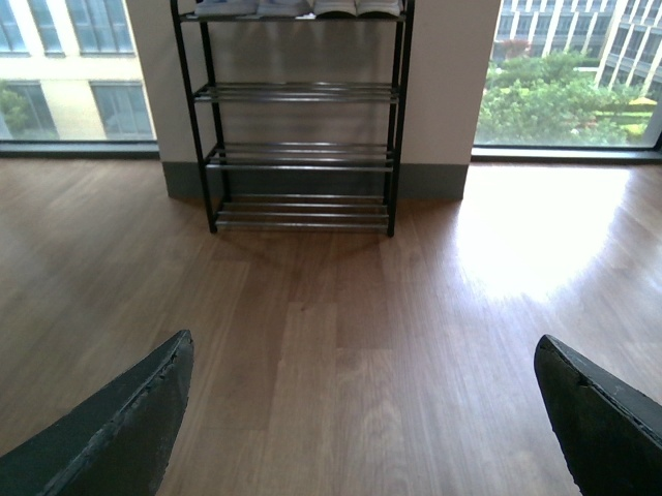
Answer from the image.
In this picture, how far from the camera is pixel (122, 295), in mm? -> 905mm, roughly.
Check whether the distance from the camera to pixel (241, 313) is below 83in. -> yes
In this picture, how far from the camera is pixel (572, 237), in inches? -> 45in, roughly.
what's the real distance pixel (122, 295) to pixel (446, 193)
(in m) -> Just about 0.95m.
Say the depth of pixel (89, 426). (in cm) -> I'd estimate 7cm.
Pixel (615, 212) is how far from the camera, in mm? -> That's 1263mm.
